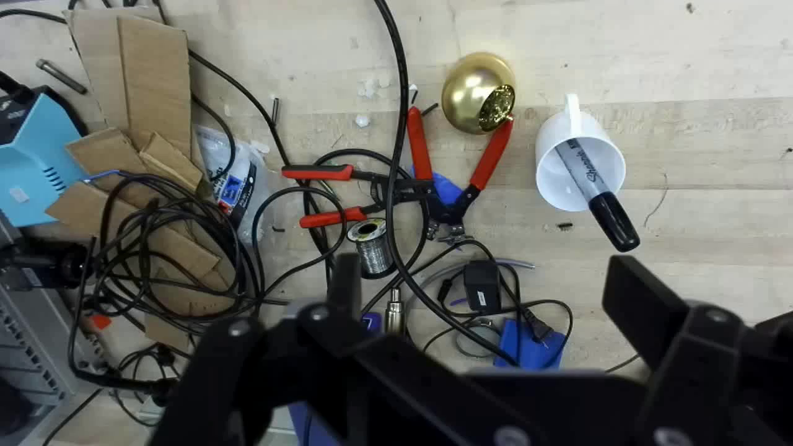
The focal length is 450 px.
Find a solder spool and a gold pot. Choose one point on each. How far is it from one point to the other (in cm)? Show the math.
Solder spool: at (367, 231), depth: about 52.9 cm
Gold pot: at (477, 96), depth: about 39.3 cm
Difference in the image plane: about 15.8 cm
Depth difference = 52.9 - 39.3 = 13.6 cm
Total distance = sqrt(difference in the image plane^2 + depth difference^2) = sqrt(15.8^2 + 13.6^2) = 20.8 cm
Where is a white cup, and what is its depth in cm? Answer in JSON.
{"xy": [571, 124], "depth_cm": 38.0}
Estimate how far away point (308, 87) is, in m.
0.482
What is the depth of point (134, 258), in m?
0.577
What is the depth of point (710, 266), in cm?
50.2
